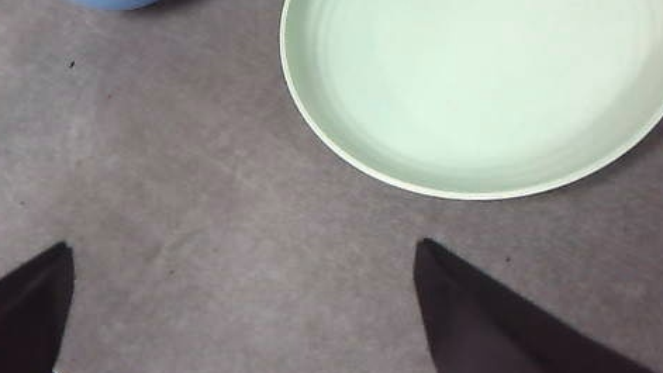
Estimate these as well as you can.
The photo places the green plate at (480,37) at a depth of 13.4 in.
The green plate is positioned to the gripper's right.
